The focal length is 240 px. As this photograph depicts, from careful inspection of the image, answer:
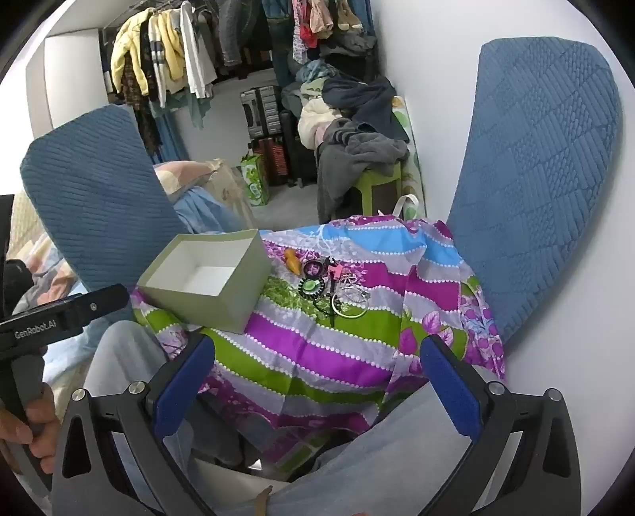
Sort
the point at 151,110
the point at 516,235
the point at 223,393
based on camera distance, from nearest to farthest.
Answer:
the point at 516,235
the point at 223,393
the point at 151,110

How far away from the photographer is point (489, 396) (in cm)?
5.7

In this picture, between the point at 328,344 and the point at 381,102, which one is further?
the point at 381,102

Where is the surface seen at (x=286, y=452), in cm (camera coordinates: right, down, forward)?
(-8.3, 54.8, 55.6)

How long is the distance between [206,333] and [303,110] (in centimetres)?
144.2

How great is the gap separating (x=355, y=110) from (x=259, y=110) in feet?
2.662

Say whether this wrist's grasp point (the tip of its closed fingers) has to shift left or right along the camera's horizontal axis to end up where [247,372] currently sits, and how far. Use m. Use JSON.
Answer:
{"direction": "left", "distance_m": 0.117}

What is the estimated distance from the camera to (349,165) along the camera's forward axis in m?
0.818

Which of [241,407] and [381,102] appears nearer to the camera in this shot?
[241,407]

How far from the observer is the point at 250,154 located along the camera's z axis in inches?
63.89

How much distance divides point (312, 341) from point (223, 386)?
20.4cm

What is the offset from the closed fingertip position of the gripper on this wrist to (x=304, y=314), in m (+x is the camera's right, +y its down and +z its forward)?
(-0.019, 0.049, 0.287)

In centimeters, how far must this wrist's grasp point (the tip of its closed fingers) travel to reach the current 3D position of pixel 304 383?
28.9

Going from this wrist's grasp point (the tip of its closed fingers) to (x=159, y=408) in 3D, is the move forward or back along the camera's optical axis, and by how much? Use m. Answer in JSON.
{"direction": "back", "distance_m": 0.070}

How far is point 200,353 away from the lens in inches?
3.78

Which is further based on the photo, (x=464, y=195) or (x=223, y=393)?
(x=464, y=195)

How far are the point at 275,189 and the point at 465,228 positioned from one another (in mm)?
1644

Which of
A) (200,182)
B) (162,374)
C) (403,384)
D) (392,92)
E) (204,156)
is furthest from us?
(204,156)

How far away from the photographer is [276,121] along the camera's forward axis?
153.1 centimetres

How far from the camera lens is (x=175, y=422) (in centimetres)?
6.6

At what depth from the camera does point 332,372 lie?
359mm

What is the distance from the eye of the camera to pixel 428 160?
2.703 feet

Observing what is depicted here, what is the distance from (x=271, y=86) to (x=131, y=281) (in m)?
1.584

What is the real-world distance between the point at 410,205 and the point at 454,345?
23.42 inches

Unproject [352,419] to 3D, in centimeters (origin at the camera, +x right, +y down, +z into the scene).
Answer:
(8.1, 33.8, 45.4)

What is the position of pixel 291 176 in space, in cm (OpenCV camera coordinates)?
(-18.7, -70.1, 183.5)

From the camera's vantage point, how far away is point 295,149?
160.5 cm
